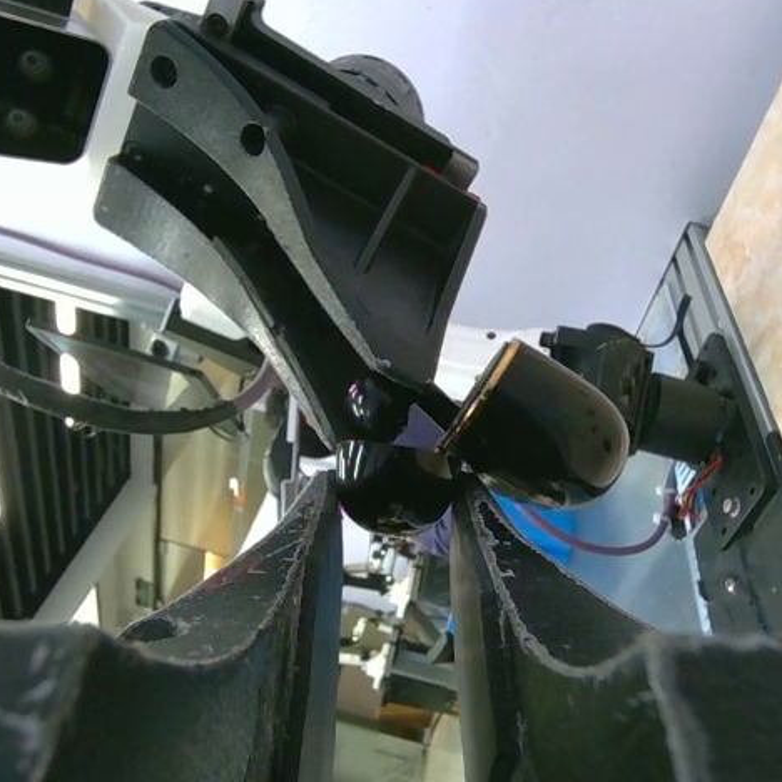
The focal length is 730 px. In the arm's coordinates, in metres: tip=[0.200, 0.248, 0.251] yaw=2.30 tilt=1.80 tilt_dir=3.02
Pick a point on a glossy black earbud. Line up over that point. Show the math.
Glossy black earbud: pixel (393, 480)
Spot straight below the gripper: right of the picture
Error right in the picture ~ 0.003 m
Error up in the picture ~ -0.022 m
Picture right, in the arm's axes = (cos(yaw), sin(yaw)) = (cos(2.30), sin(2.30)) = (-0.666, 0.746)
Picture up, in the arm's axes = (-sin(yaw), cos(yaw)) = (-0.746, -0.666)
Move = error right * picture right + error up * picture up = 0.003 * (-0.666, 0.746) + (-0.022) * (-0.746, -0.666) = (0.014, 0.017) m
Target = tip + move = (0.200, 0.248) + (0.014, 0.017) = (0.214, 0.265) m
Distance to move = sqrt(0.014**2 + 0.017**2) = 0.022 m
Lined up before the move (within 0.02 m)? 0.022 >= 0.02, so no
